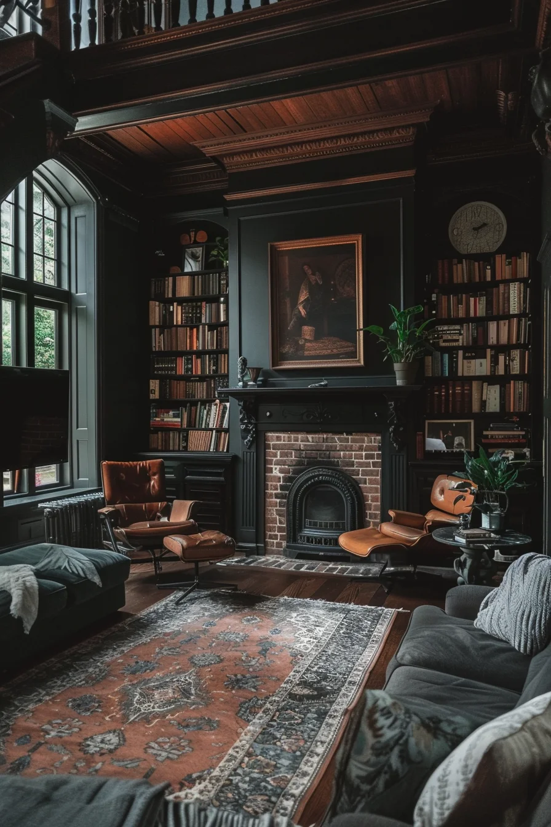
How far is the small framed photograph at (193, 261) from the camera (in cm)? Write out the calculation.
Edge pixels: (193, 247), (193, 272)
Real size ≈ 27.7 cm
Size in the image = 272 - 247 = 25 px
Focal length ≈ 620 px
Distance from the camera = focal length × real size / size in the image = 620 × 27.7 / 25 = 687.0 cm
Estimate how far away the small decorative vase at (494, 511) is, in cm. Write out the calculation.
Edge pixels: (496, 490), (496, 533)
Real size ≈ 27.6 cm
Size in the image = 533 - 490 = 43 px
Distance from the camera = focal length × real size / size in the image = 620 × 27.6 / 43 = 398.0 cm
